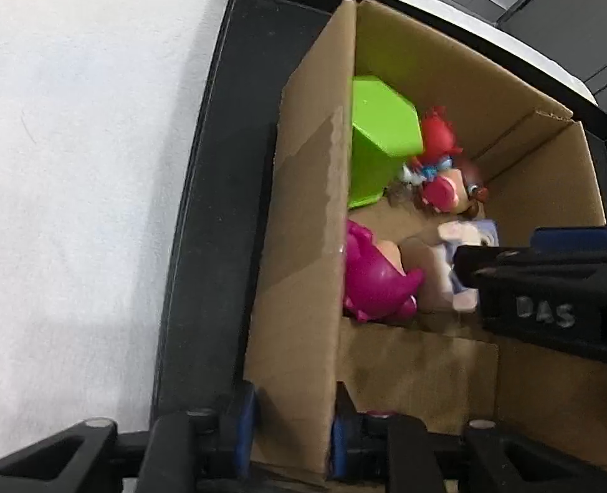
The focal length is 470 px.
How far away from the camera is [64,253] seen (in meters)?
0.20

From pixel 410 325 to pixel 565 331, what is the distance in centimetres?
11.9

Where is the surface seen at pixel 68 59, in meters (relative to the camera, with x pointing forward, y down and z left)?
(0.237, -0.115, 0.139)

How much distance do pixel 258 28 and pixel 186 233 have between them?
168 millimetres

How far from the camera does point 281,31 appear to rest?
0.31 meters

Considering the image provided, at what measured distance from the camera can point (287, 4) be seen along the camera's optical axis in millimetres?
325

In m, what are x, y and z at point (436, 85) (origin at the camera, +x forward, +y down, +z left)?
(0.236, -0.088, -0.072)

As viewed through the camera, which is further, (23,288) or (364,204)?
(364,204)

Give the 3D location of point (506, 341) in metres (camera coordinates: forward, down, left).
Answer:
(0.250, 0.054, -0.119)

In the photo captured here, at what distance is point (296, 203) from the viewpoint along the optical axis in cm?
17.7

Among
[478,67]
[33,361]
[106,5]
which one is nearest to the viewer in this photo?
[33,361]

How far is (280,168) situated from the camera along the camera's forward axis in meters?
0.21

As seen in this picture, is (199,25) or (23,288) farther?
(199,25)

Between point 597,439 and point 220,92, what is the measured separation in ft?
0.91

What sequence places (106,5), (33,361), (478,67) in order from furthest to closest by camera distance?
(106,5) → (478,67) → (33,361)

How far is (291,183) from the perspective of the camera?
0.19m

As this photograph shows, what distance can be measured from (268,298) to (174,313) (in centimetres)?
5.7

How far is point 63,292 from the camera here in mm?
195

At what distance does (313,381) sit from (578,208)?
0.19 m

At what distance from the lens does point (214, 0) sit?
0.29 m

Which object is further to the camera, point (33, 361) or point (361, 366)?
point (361, 366)

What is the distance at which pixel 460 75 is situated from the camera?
0.23m

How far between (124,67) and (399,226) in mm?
189
